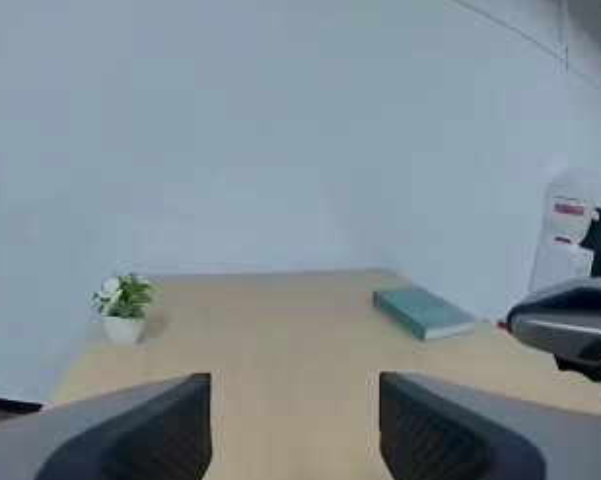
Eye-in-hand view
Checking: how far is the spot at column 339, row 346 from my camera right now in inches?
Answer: 23.5 in
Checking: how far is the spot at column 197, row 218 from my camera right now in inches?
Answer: 39.6 in
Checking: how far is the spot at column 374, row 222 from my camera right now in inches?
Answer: 47.7 in
